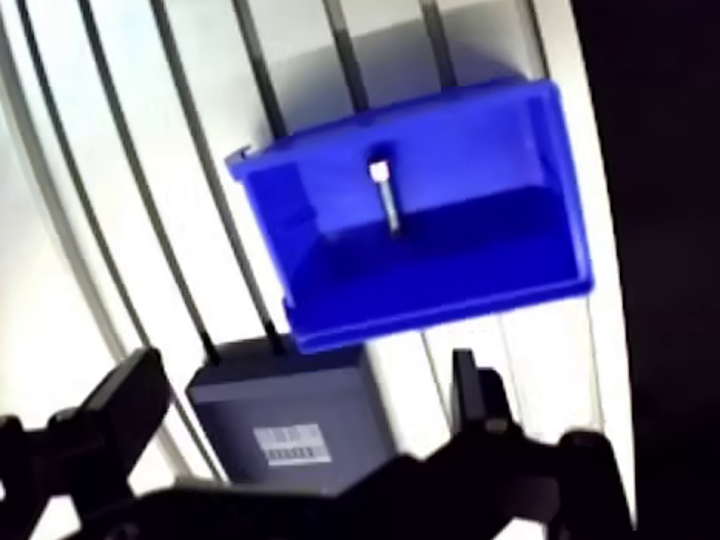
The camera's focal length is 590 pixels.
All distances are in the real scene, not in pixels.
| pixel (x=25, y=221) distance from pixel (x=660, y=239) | 49.8 in. |
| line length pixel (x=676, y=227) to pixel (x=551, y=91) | 46.2 in. |
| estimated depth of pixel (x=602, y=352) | 14.0 in. |
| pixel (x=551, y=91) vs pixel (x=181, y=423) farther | Pixel (x=181, y=423). |
